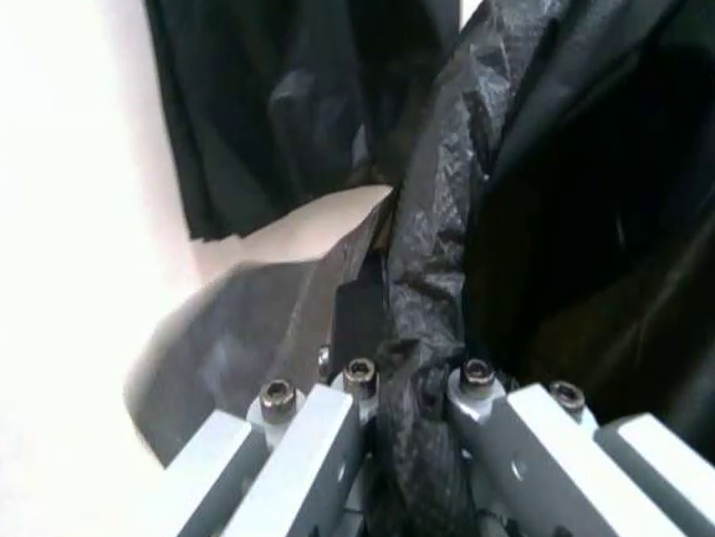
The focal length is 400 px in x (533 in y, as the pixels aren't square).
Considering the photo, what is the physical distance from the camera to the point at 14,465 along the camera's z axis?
332 mm

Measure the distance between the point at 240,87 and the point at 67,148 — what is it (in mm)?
138

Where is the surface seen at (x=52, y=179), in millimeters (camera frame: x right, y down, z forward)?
(-238, -52, 312)

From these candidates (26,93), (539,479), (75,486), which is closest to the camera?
(539,479)

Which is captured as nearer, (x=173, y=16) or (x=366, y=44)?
(x=173, y=16)

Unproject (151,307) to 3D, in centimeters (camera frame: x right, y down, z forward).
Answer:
(-18.7, 2.7, 36.2)

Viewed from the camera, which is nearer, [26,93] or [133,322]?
[26,93]

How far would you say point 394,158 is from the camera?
1.287ft

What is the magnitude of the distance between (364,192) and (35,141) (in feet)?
0.95

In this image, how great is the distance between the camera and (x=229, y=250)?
387mm

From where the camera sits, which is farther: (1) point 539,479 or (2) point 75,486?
(2) point 75,486

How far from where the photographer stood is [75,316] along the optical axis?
0.34 metres

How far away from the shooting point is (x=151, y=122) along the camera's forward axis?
1.102ft

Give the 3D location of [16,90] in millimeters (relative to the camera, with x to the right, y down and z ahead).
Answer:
(-250, -98, 293)

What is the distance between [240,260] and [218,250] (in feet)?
0.08

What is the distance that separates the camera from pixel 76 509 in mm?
361

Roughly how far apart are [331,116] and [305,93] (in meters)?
0.03

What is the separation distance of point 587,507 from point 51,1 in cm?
39.0

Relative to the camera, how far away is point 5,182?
0.30m

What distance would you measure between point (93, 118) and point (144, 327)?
0.14 meters

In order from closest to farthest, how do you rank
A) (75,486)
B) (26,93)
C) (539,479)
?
(539,479), (26,93), (75,486)

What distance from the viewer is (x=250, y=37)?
1.099 feet

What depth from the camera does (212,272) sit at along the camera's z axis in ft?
1.26
